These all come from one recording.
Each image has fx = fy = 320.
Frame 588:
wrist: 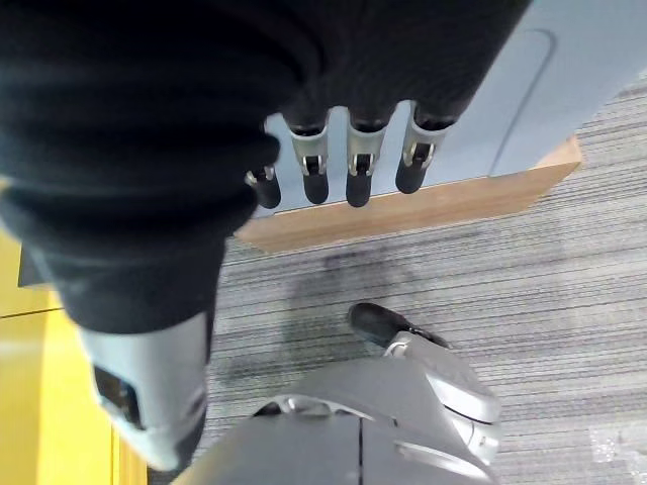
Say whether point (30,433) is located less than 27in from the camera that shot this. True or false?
True
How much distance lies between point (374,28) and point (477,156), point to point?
Taking depth into account, point (374,28) and point (477,156) are 12.8in apart.
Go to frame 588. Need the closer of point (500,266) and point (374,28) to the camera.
Comparing point (500,266) and point (374,28), the smaller distance from the camera belongs to point (374,28).
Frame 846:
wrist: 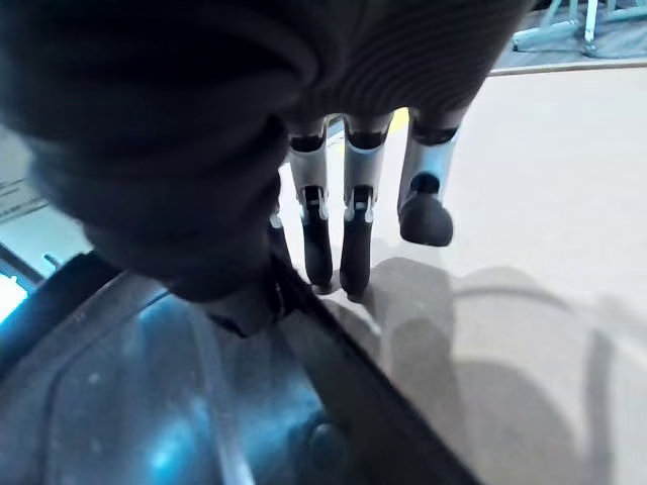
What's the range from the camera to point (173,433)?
Point (173,433) sits 4.7in from the camera.
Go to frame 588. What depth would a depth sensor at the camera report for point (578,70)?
The camera sees point (578,70) at a depth of 8.6in.
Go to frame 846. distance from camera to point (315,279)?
The range from the camera to point (315,279) is 6.0in.
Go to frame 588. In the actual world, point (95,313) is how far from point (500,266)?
Measured in 3D, the distance from point (95,313) to point (500,266) is 25.8in.
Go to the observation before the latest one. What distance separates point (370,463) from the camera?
The distance from the camera to point (370,463) is 5.0in.
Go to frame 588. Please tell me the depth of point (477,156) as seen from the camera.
From the lens, point (477,156) is about 13.2in away.
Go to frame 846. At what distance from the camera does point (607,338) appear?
The image puts point (607,338) at a depth of 3.9in.
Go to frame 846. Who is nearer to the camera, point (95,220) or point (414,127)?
For point (95,220) versus point (414,127), closer to the camera is point (95,220).
